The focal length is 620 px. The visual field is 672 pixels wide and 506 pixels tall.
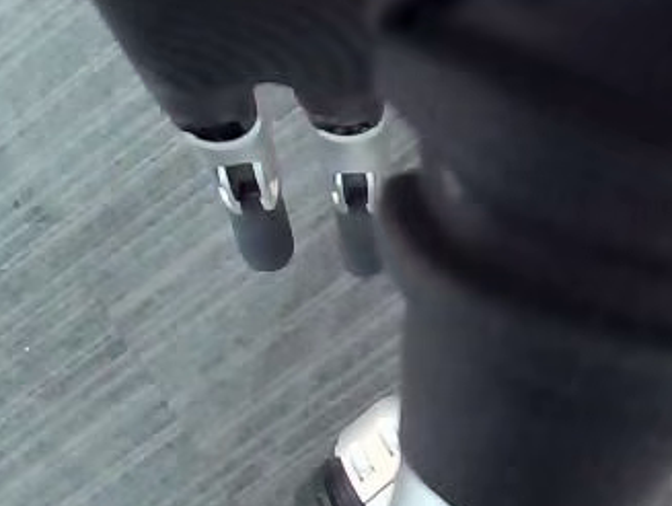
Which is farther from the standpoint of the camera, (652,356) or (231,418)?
(231,418)

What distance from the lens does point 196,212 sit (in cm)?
61.7

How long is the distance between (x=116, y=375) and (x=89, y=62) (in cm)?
28.9

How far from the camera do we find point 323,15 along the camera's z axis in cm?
8.5

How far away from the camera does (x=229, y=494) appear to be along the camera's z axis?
1.902 ft

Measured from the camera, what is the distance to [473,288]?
6.4 centimetres

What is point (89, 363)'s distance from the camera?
2.036 feet

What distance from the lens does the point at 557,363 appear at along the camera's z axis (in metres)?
0.061

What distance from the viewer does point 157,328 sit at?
61.2cm

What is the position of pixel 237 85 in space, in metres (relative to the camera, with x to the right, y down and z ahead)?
(-0.015, -0.026, 0.107)

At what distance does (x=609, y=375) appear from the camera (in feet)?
0.192

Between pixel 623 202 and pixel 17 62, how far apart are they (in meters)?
0.705

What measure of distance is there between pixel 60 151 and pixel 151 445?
0.283m

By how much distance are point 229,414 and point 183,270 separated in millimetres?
139

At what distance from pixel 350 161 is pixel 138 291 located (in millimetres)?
483

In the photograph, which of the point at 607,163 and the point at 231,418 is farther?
the point at 231,418

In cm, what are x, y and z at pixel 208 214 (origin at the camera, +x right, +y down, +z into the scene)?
(-11.2, -3.3, 61.5)

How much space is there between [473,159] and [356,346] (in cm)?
51.4

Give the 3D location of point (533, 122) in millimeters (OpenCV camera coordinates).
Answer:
(19, -13, 60)

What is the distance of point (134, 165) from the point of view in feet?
2.080

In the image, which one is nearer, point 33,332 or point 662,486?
point 662,486
